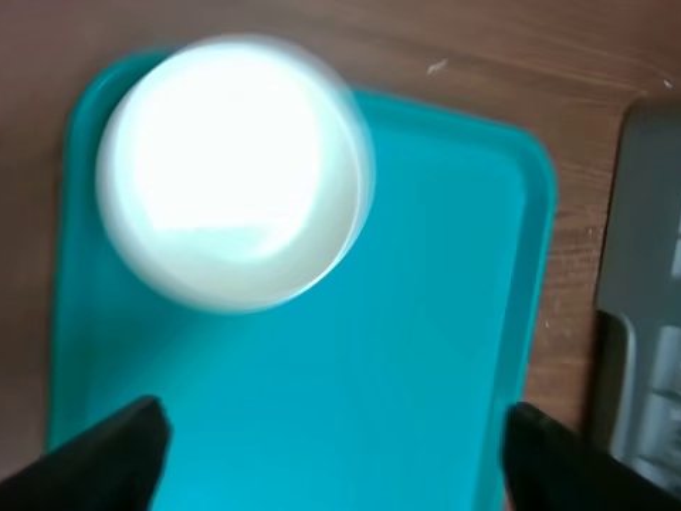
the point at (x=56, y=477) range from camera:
0.06 metres
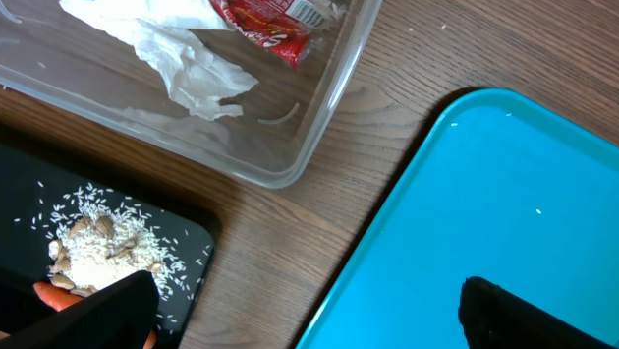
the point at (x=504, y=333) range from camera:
0.08 metres
